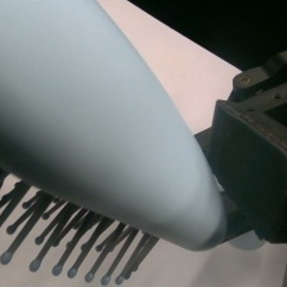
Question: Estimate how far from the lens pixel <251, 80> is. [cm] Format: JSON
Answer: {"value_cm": 14.9}

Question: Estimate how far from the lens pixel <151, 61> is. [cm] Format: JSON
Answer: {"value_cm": 38.4}

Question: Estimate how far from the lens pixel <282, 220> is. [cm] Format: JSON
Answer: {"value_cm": 9.2}

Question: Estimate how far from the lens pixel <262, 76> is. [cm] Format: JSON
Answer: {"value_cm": 14.9}

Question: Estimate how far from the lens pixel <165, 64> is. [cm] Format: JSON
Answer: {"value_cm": 39.6}

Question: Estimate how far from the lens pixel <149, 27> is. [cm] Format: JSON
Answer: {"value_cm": 44.9}

